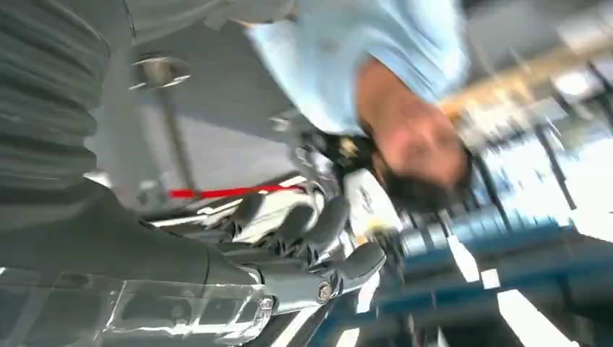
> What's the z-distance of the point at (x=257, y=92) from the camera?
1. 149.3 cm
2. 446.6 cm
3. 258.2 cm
3.
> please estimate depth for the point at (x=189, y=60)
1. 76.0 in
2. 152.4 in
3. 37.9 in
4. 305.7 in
1.
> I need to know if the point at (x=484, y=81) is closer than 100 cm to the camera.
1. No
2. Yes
1.
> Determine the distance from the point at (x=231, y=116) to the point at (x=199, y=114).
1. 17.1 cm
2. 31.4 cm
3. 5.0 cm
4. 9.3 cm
2.
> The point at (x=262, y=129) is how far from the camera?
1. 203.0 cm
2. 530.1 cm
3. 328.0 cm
3.
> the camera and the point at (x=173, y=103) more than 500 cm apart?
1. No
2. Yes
1.
